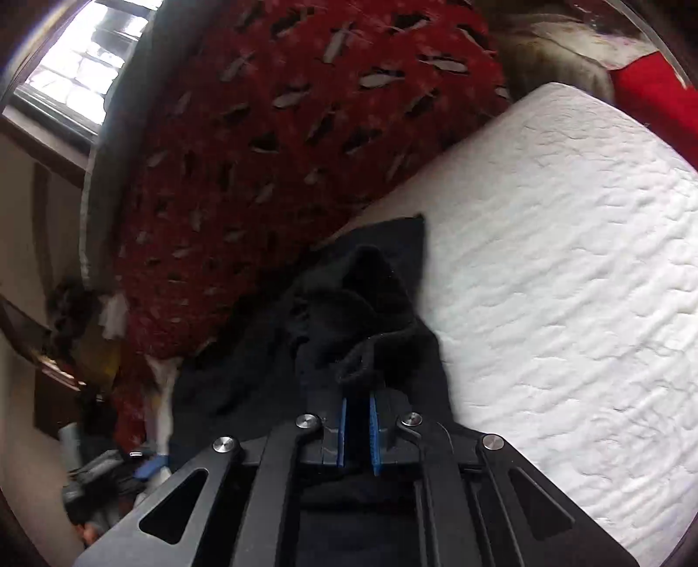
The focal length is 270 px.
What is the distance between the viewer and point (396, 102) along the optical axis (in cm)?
23.8

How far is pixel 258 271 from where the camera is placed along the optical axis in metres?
0.400

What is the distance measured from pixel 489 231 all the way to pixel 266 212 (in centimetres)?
27.0

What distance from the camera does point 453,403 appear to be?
0.496 feet

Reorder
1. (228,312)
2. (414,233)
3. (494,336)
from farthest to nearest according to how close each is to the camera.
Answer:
(228,312) → (414,233) → (494,336)

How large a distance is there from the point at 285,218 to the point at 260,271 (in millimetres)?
104

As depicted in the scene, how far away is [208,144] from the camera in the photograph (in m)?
0.248

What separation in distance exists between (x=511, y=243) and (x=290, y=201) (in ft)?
0.858

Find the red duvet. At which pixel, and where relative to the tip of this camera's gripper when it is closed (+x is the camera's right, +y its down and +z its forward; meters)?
(284,131), offset (-0.076, -0.220, 0.126)

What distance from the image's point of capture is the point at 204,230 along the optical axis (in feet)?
1.101

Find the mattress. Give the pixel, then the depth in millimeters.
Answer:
(567, 305), 121 millimeters

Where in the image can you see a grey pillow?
(131, 79)

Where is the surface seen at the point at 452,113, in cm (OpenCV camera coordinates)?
(12.0, -21.2, 24.4)

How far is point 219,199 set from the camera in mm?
305

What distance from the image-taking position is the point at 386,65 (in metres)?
0.206

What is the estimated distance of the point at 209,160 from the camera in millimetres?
264

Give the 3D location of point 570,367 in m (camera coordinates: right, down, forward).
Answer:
(0.122, 0.041, 0.106)

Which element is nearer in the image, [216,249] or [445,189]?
[445,189]

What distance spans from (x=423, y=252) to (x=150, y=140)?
0.355m
